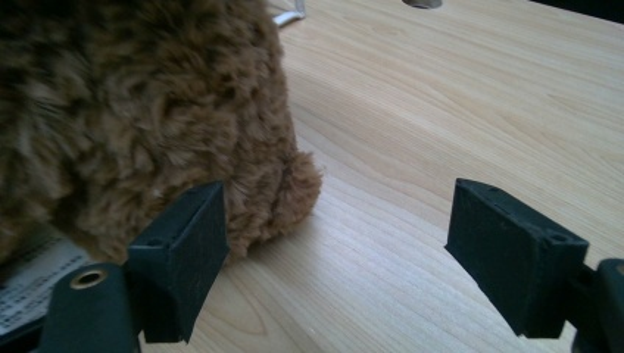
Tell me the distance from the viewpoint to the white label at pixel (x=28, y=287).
4.1 inches
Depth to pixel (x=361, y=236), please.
7.3 inches
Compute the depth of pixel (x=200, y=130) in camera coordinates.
3.9 inches
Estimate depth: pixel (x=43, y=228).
4.0 inches
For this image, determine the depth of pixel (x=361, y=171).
8.5 inches
